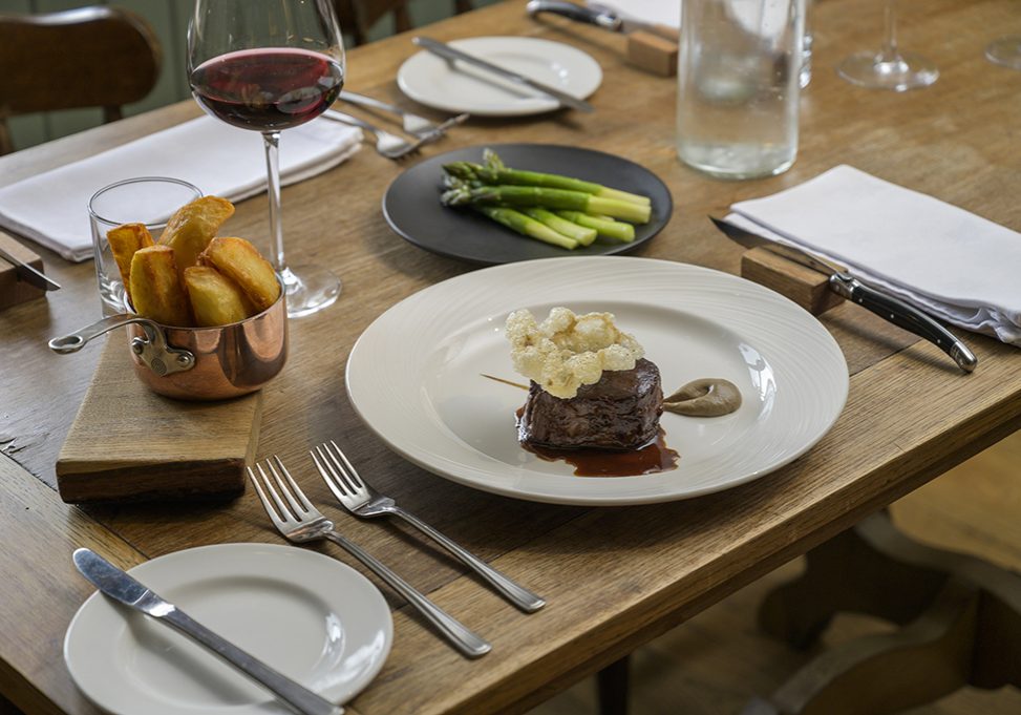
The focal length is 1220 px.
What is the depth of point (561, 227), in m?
1.254
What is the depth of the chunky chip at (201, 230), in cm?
95.7
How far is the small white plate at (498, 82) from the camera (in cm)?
166.3
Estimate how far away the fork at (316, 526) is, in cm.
85.1
